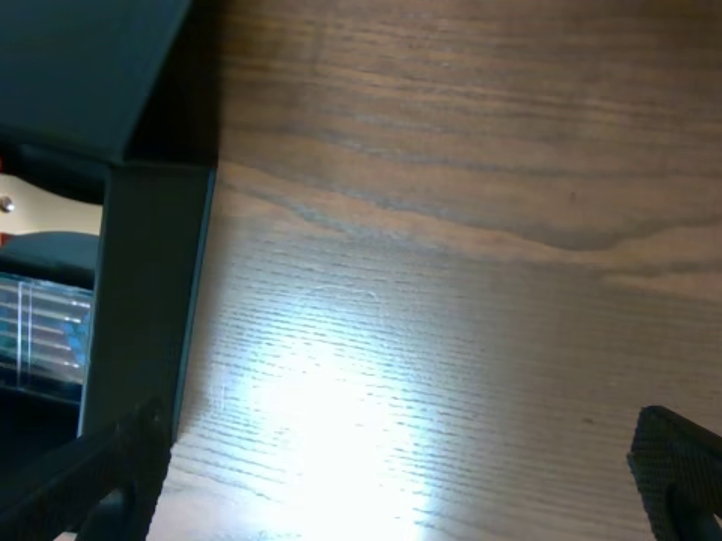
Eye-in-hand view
Give me the depth of the surface at column 646, row 152. Give it in mm. Reply in plain English.

I'd say 233 mm.

Can you tell how much farther the camera is from the surface at column 42, row 184 than from the surface at column 95, row 505 in mm? Reply in plain English.

Around 216 mm, I think.

If I'm looking through this camera, how far away is the surface at column 682, row 92 in mm? Reply in plain English.

It's roughly 225 mm from the lens.

From the camera, how far is the surface at column 491, row 307 in mm? Reply in plain English.

It's 263 mm away.

How far does the surface at column 491, row 307 sit from the surface at column 715, row 217 in mm? Reply in plain English.

Approximately 121 mm.

distance from the surface at column 42, row 184 to the surface at column 646, row 152 in mm? Reply in plain English.

Just about 333 mm.

Next, the distance between the surface at column 682, row 92 and the surface at column 152, row 274. Give it in mm. Reply in plain English.

276 mm or so.

How much distance separates the camera from the surface at column 152, row 274 in mm? Reply in plain English.

The surface at column 152, row 274 sits about 251 mm away.

